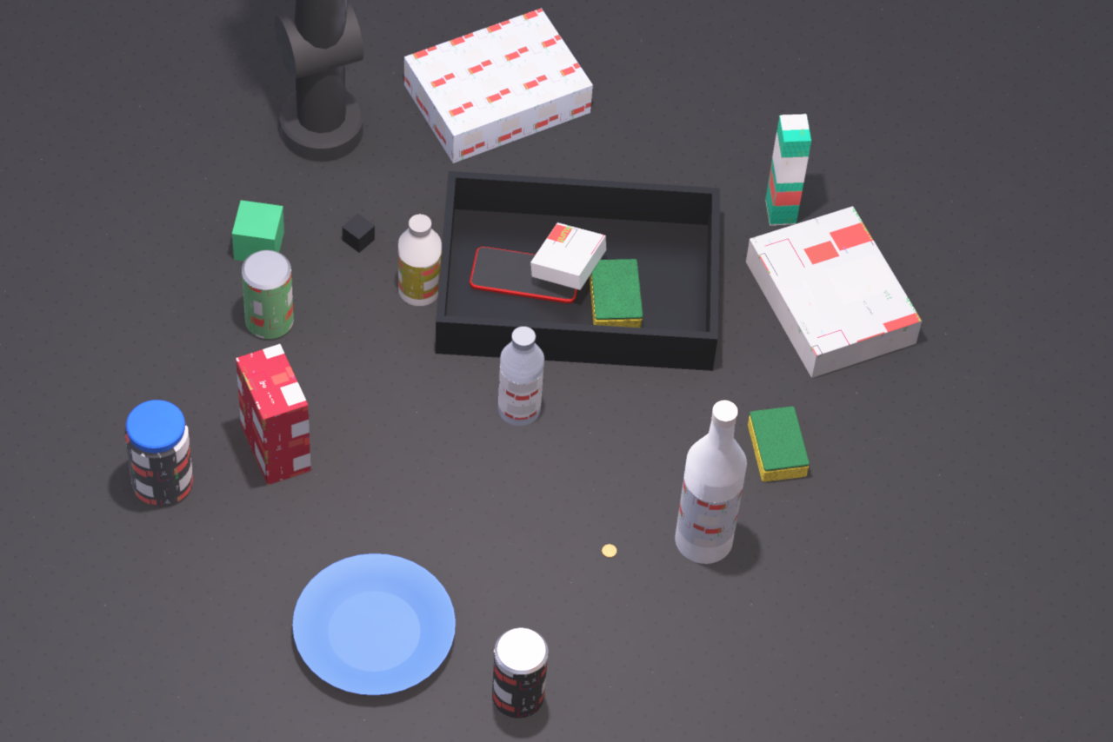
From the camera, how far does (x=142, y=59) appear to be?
13.936 ft

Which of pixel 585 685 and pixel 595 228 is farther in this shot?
pixel 595 228

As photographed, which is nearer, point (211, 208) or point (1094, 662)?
point (1094, 662)

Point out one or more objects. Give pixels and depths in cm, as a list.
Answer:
- box [569,255]: 399.5 cm
- bottle [521,379]: 381.9 cm

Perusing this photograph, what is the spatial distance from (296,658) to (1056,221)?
1278 mm

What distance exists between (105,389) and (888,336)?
1.06 m

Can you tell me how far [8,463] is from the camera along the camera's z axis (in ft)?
12.60

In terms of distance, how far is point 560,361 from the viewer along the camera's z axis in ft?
13.03

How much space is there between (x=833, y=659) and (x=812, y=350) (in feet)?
1.48

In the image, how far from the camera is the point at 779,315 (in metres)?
4.02

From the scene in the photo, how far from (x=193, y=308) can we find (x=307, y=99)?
1.125ft

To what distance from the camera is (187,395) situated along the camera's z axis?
12.840 ft

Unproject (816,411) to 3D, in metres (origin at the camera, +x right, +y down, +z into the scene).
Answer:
(0.353, 0.055, 3.945)

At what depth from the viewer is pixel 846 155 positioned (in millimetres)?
4205

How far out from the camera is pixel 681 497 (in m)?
3.74

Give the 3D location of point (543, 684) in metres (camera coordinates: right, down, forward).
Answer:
(-0.016, 0.390, 3.620)

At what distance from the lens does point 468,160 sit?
4167mm

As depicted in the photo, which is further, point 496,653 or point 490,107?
point 490,107
